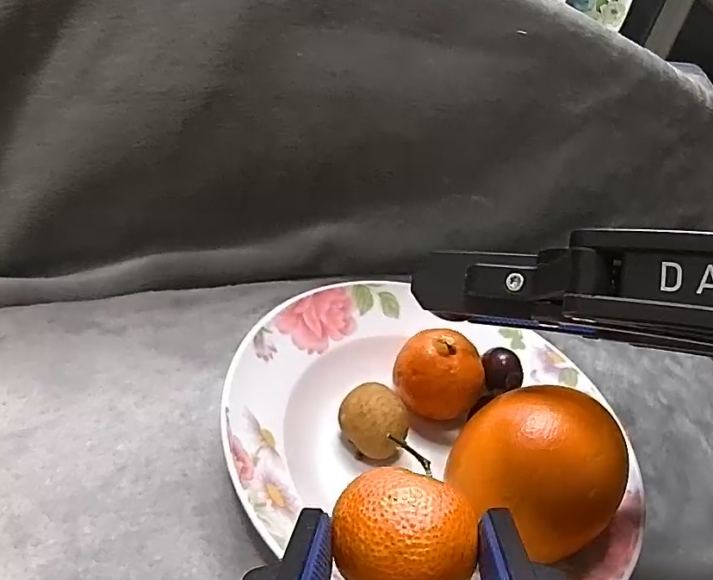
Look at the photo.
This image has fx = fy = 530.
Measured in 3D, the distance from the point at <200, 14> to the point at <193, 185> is 8.7 centimetres.
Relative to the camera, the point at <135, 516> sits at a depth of 16.5 centimetres.
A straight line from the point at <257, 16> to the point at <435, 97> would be 10.6 centimetres long.
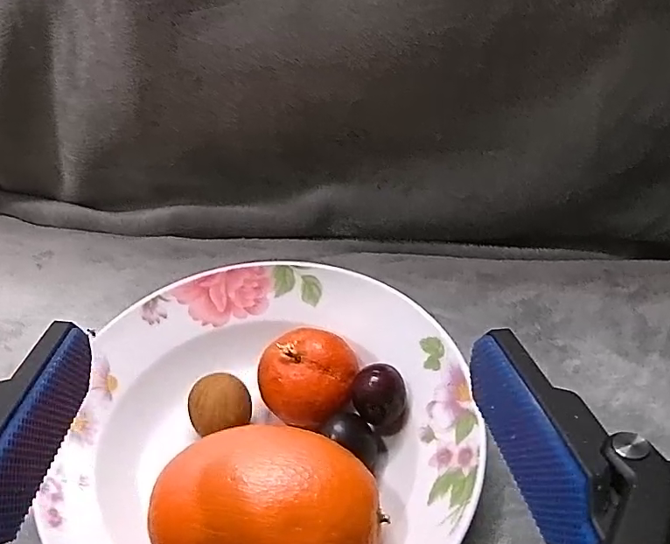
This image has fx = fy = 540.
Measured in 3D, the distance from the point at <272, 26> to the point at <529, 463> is 20.8 centimetres.
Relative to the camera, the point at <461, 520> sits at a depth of 16.5 centimetres.
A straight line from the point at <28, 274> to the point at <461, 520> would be 30.0 centimetres long.
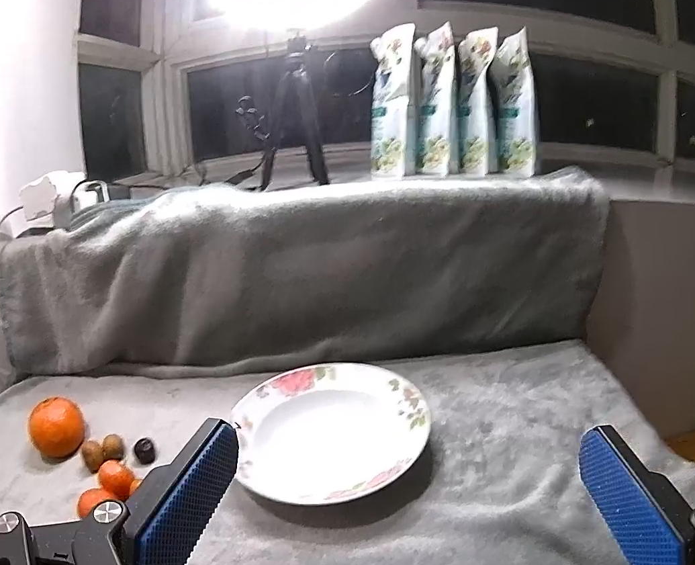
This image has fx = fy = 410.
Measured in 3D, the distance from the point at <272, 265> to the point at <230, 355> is 13.5 centimetres.
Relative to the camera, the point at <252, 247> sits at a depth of 43.2 centimetres.
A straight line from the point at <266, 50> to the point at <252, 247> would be 90.0 centimetres long.
